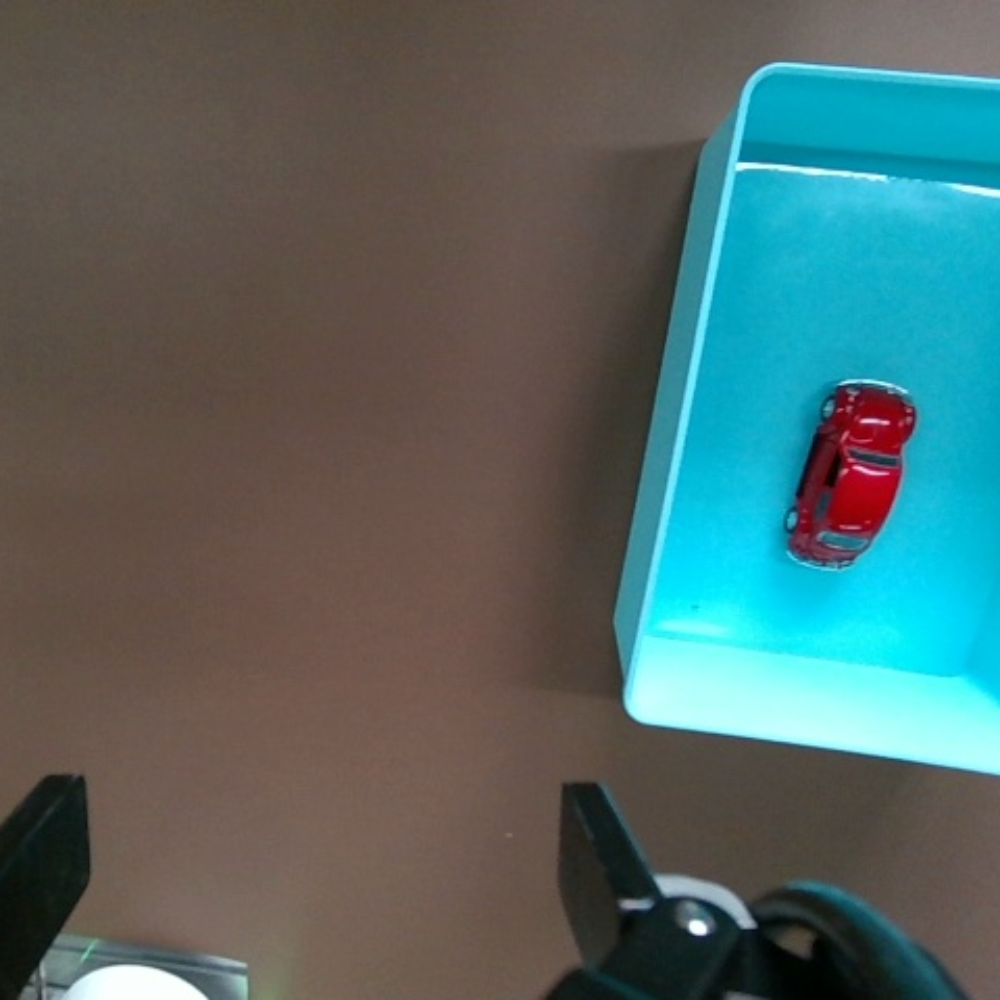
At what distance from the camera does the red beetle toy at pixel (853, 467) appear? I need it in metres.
0.445 metres
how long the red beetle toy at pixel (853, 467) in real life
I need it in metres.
0.111 metres
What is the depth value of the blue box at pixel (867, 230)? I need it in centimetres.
44.7 centimetres
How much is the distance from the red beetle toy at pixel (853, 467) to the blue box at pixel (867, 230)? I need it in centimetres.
13.3 centimetres
